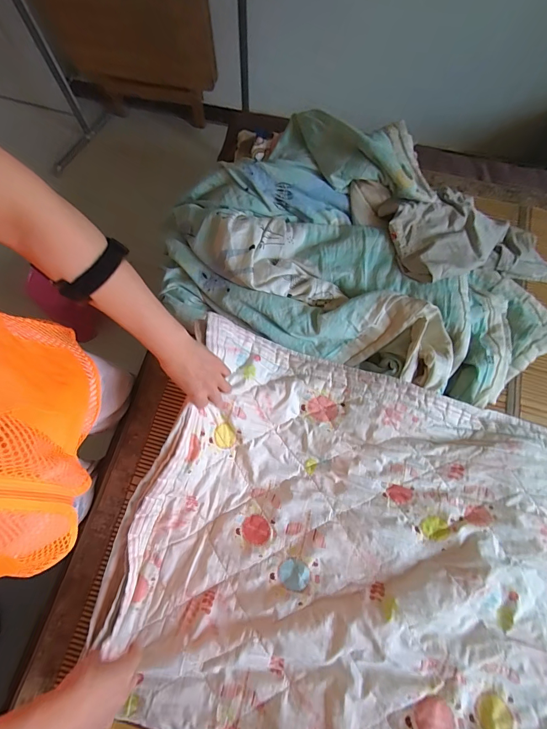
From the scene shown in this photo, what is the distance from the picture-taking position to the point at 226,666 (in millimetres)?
543

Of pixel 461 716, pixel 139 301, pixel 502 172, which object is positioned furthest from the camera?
pixel 502 172

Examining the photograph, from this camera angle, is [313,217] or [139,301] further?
[313,217]

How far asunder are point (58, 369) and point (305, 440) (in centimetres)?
40.8

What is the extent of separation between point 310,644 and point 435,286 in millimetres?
645

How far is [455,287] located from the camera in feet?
2.179

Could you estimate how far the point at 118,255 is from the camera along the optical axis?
0.377 metres

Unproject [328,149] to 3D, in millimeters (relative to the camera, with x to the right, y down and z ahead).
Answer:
(112, -438, 720)

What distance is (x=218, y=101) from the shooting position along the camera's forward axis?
4.897 feet

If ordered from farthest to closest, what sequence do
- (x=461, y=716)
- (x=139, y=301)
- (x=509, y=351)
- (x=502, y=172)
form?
(x=502, y=172)
(x=509, y=351)
(x=461, y=716)
(x=139, y=301)

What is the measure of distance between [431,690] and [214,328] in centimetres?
63.8

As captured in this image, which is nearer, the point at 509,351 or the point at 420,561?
the point at 420,561

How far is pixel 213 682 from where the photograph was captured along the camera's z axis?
53.8 cm

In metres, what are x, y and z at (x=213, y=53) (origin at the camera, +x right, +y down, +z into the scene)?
(-0.225, -1.162, 1.319)

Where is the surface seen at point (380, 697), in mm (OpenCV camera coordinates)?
(159, 496, 514)

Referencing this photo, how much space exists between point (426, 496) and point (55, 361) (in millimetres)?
615

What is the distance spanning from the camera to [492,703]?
1.673 ft

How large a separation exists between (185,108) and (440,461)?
5.816ft

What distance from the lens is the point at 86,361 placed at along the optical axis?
0.533m

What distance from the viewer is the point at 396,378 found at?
0.648m

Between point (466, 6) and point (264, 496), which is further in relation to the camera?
point (466, 6)

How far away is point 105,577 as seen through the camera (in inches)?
22.56

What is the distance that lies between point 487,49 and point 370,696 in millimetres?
1424
